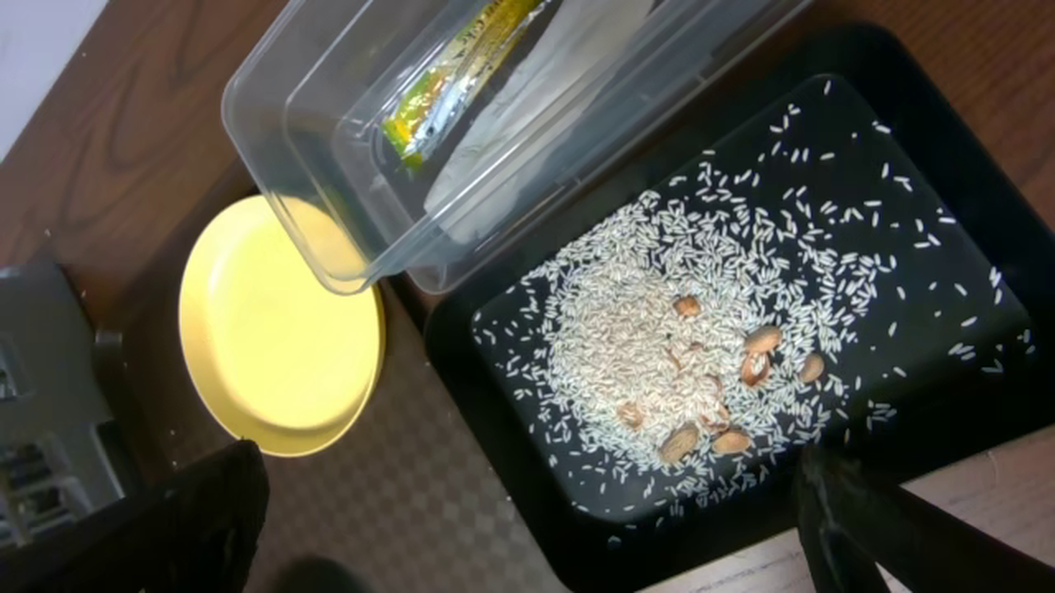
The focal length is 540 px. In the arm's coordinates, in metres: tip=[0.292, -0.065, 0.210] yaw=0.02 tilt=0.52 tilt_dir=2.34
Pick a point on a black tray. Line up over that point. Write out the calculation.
Black tray: at (965, 412)
Going straight down, the gripper lands at: (663, 338)
Offset right in the image: about 0.136 m
Offset up in the image: about -0.027 m
Image right, in the arm's axes = (cos(yaw), sin(yaw)) = (cos(0.02), sin(0.02)) = (1.000, 0.020)
Image up, in the arm's axes = (-sin(yaw), cos(yaw)) = (-0.020, 1.000)
Move = offset right * image right + offset up * image up = 0.136 * (1.000, 0.020) + (-0.027) * (-0.020, 1.000) = (0.137, -0.024) m
Goal = tip + move = (0.292, -0.065) + (0.137, -0.024) = (0.429, -0.089) m
Length of the move = sqrt(0.137^2 + (-0.024)^2) = 0.139 m
Already lined up (within 0.02 m)? 0.139 >= 0.02, so no
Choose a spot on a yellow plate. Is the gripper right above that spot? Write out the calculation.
Yellow plate: at (284, 340)
Going straight down, the gripper lands at: (663, 338)
Offset right in the image: about -0.274 m
Offset up in the image: about -0.018 m
Image right, in the arm's axes = (cos(yaw), sin(yaw)) = (cos(0.02), sin(0.02)) = (1.000, 0.020)
Image up, in the arm's axes = (-sin(yaw), cos(yaw)) = (-0.020, 1.000)
Move = offset right * image right + offset up * image up = -0.274 * (1.000, 0.020) + (-0.018) * (-0.020, 1.000) = (-0.274, -0.023) m
Goal = tip + move = (0.292, -0.065) + (-0.274, -0.023) = (0.018, -0.088) m
Length of the move = sqrt((-0.274)^2 + (-0.023)^2) = 0.275 m
Lined up (within 0.02 m)? 0.275 >= 0.02, so no
